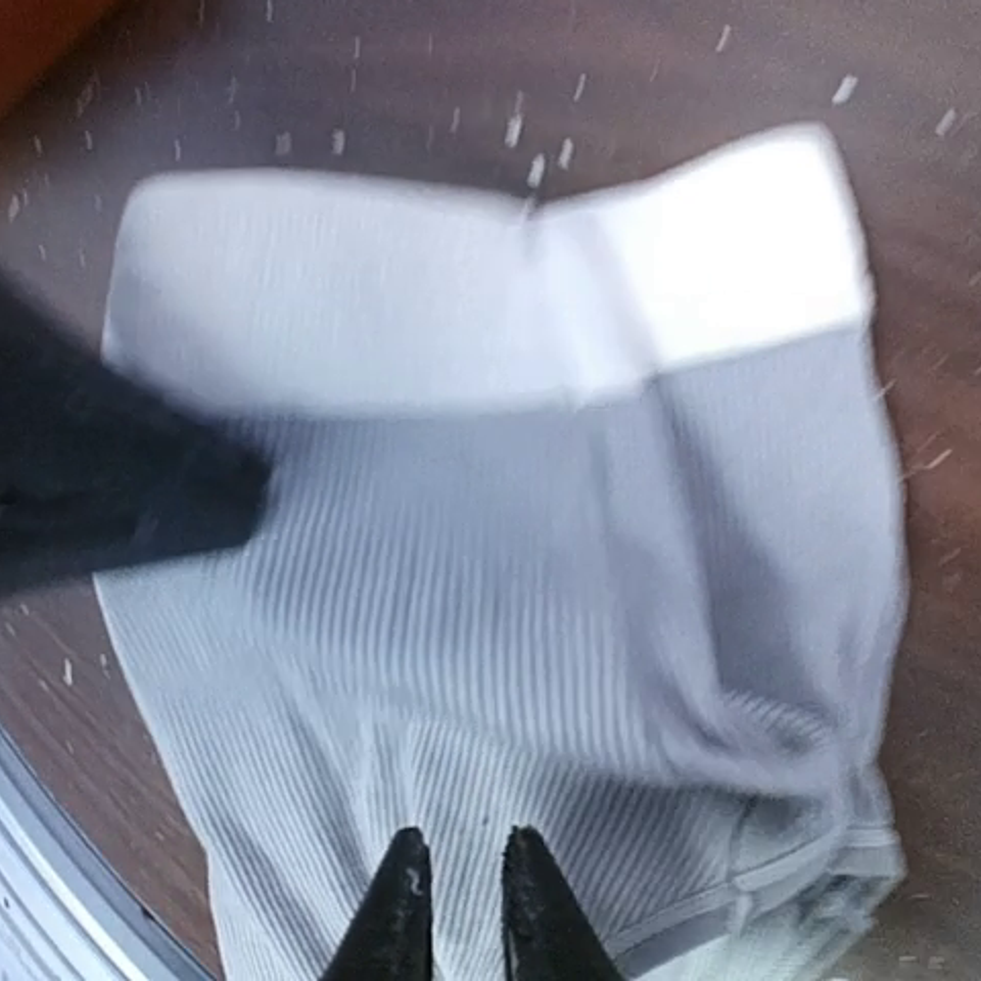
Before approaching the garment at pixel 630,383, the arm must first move 1.2 inches to the right and 2.2 inches up.
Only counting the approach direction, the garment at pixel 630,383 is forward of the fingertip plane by 2.1 inches.
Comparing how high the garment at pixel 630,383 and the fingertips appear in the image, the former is higher.
